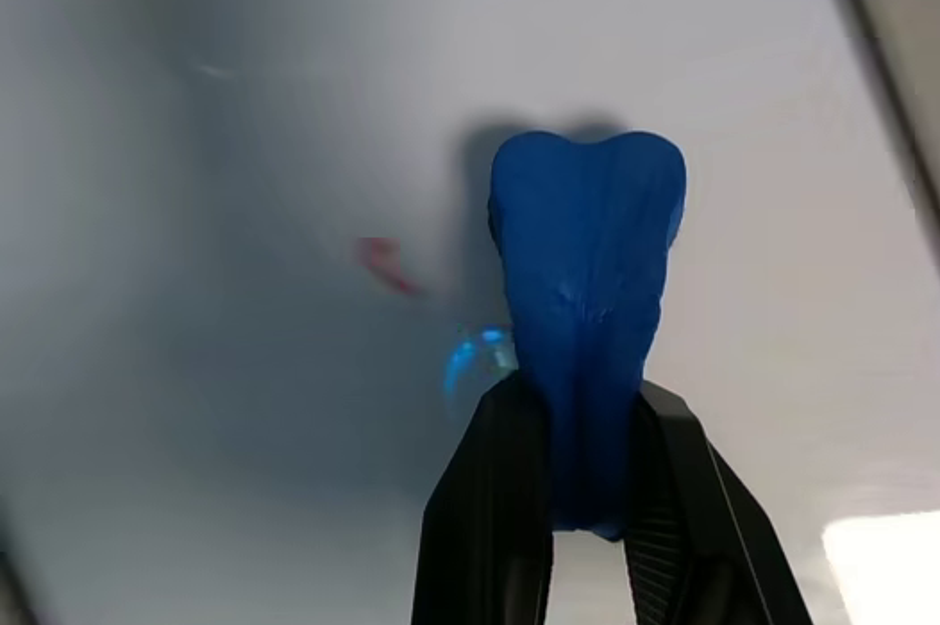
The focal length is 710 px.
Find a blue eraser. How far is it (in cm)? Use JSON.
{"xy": [585, 216], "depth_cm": 12.7}
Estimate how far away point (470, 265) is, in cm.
15.8
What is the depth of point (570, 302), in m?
0.121
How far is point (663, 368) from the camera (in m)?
0.166
